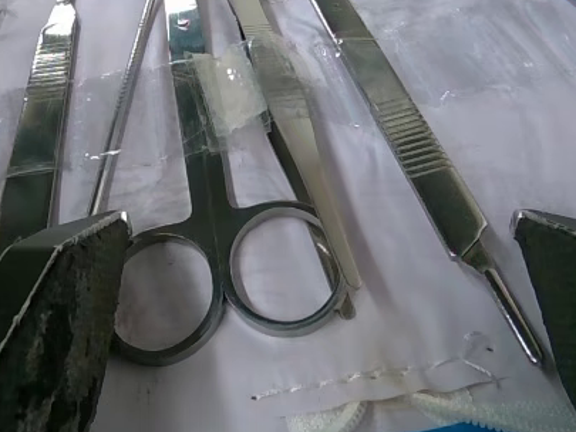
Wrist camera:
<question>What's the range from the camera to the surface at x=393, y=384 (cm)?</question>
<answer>8.9 cm.</answer>
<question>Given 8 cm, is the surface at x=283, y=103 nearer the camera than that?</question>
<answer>Nope.</answer>
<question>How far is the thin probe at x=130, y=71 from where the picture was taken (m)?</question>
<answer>0.138 m.</answer>
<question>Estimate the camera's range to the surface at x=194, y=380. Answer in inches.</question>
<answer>3.6 in.</answer>
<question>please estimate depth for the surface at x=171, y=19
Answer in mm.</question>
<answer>152 mm.</answer>
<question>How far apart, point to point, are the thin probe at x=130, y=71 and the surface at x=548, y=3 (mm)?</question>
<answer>114 mm.</answer>
